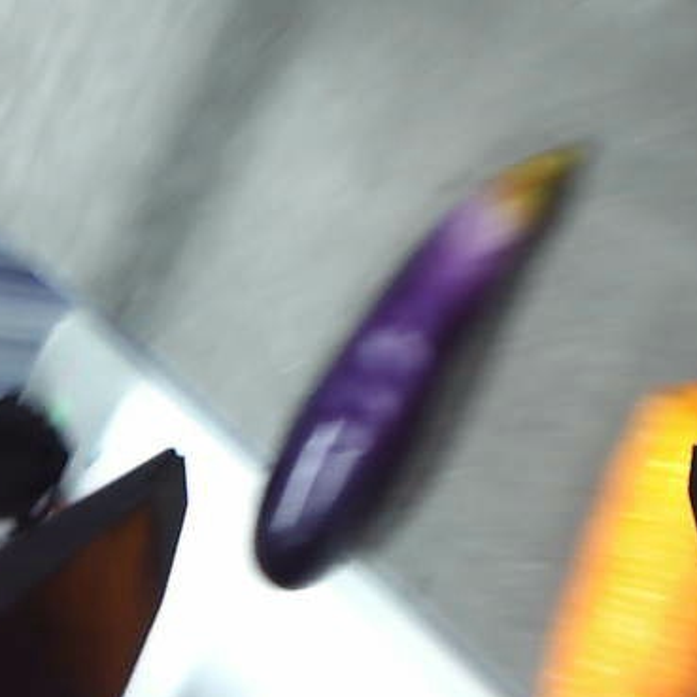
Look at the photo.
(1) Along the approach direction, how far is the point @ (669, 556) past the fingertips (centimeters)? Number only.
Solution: 8.6
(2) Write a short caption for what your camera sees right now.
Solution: Purple vegetable on a grey surface
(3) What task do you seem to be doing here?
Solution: I seem to be reaching to pick up an eggplant.
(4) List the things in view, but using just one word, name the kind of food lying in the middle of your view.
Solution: Eggplant
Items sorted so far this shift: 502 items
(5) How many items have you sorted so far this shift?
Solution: I have sorted 502 items so far this shift.
